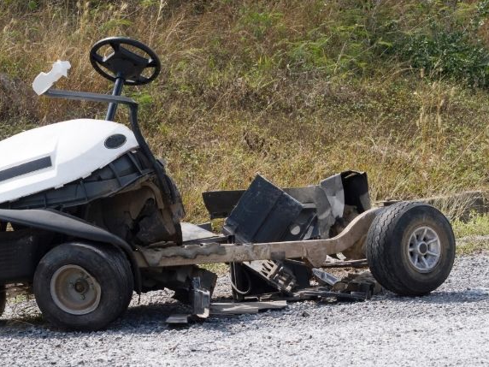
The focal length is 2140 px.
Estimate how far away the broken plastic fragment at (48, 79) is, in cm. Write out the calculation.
Endpoints: (32, 89), (70, 62)
Real size ≈ 26.4 cm
Size in pixels = √((70 − 32)² + (89 − 62)²) = 47 px
Depth = focal length × real size / size in pixels = 2140 × 26.4 / 47 = 1202.0 cm
